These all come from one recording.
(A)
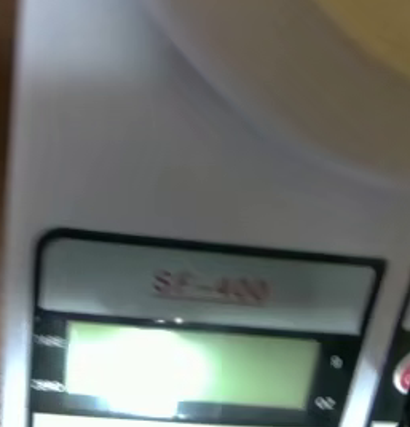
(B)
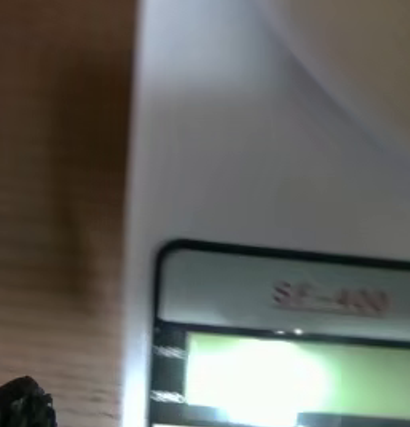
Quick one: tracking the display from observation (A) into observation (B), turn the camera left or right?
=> Right.
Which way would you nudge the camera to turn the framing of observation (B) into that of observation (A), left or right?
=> Right.
